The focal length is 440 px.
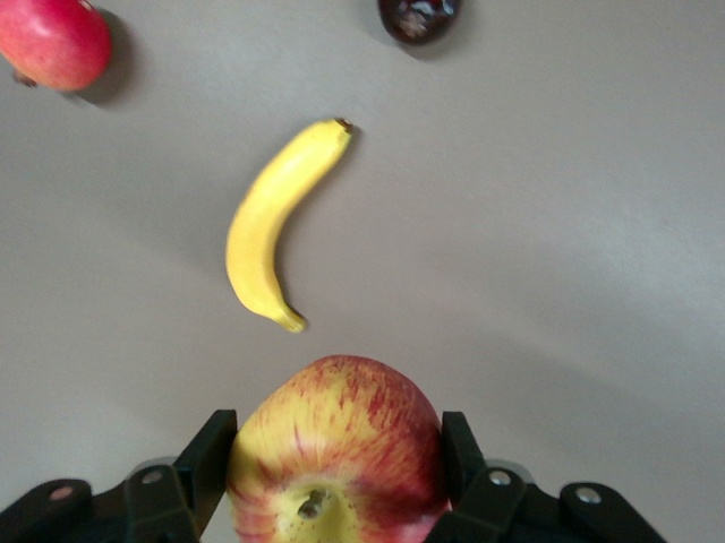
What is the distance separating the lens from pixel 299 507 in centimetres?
12.3

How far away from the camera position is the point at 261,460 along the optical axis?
0.407 ft

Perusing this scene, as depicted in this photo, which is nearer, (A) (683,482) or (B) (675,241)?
(B) (675,241)

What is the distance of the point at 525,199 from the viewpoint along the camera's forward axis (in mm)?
366

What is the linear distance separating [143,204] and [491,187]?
32.0 cm

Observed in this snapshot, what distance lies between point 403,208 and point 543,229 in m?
0.12

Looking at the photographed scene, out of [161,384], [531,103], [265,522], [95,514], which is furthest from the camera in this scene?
[161,384]

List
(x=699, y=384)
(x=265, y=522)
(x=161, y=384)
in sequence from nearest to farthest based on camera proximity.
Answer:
(x=265, y=522) < (x=699, y=384) < (x=161, y=384)

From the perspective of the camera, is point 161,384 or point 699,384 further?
point 161,384

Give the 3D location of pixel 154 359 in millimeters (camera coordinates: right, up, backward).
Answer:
(-218, -85, -450)

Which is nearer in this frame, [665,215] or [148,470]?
[148,470]

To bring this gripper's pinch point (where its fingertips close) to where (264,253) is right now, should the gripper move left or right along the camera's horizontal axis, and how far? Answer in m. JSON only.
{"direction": "left", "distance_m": 0.077}

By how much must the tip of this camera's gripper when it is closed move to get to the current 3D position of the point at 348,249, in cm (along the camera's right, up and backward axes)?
(-0.6, 8.7, -23.2)

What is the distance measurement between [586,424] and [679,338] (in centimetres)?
10.9

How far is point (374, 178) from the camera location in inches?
14.96

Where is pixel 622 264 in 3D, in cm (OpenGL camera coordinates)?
(21.5, 1.0, -36.6)

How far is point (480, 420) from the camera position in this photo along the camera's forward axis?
0.41 m

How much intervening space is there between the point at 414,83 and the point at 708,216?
10.26 inches

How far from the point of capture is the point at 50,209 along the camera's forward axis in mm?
430

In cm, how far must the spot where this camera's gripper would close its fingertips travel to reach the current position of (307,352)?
26.4

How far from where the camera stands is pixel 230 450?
14.5cm

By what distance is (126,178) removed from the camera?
0.41 meters

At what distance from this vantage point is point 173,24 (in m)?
0.38

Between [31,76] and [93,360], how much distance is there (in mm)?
274

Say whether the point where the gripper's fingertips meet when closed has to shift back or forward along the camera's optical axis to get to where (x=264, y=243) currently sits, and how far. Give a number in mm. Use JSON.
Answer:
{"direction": "forward", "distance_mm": 209}

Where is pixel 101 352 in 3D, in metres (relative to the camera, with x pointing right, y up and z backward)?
(-0.278, -0.080, -0.457)

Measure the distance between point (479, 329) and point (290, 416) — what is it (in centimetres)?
29.6
